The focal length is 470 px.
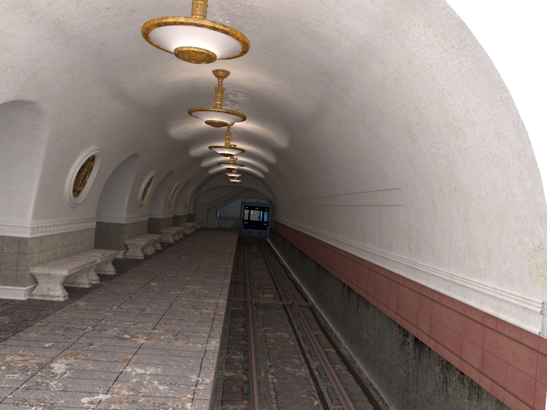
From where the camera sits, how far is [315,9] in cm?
482

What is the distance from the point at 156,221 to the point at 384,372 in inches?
545

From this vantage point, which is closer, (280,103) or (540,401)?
(540,401)

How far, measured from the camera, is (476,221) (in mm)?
4523

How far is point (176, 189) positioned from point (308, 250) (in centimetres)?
827

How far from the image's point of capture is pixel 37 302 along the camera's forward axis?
7262mm

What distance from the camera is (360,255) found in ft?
29.3

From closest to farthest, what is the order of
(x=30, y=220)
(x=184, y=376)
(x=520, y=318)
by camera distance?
1. (x=520, y=318)
2. (x=184, y=376)
3. (x=30, y=220)

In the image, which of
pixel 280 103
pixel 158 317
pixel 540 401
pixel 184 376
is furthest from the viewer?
pixel 280 103

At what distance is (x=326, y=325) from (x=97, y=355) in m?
7.49

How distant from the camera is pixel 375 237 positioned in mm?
8040

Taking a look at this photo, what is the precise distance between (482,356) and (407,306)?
1.98m

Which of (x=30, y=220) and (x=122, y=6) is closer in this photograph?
(x=122, y=6)

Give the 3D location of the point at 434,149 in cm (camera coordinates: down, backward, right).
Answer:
(-59, -503, 171)

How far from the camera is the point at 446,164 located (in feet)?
16.0

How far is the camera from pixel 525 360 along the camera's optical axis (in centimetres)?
372

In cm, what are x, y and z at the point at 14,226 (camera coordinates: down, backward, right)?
(34, -740, -404)

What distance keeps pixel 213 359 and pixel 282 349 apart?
15.4 ft

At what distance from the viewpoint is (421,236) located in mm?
5974

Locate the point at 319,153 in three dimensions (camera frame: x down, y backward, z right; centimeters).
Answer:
(-114, -1051, 103)

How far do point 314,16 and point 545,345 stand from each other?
3704 mm

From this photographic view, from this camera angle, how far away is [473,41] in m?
3.46
